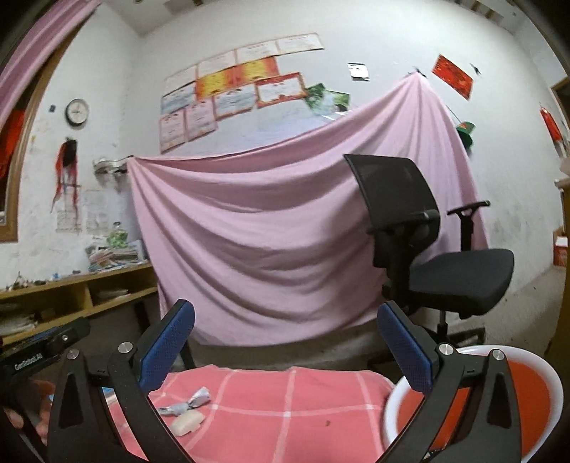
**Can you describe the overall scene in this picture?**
It shows a room with pale walls, where a large pink cloth hangs across the back and papers are stuck up above it. An office chair stands on the right, and cluttered wooden shelving runs along the left. In front is a reddish-pink surface with a couple of small pale items on it, and dark gripper fingers with blue pads reach into view.

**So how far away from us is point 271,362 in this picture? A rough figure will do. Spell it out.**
one hundred seven centimetres

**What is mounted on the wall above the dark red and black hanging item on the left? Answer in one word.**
Clock

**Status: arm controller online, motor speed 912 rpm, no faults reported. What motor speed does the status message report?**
The reported motor speed is 912 rpm.

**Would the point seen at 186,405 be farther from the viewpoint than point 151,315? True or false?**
false

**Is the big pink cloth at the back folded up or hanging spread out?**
Hanging spread out

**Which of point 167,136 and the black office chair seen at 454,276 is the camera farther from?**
point 167,136

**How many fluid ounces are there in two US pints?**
Two US pints contain 32 US fluid ounces.

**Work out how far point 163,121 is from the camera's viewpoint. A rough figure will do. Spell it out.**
one hundred fourteen centimetres

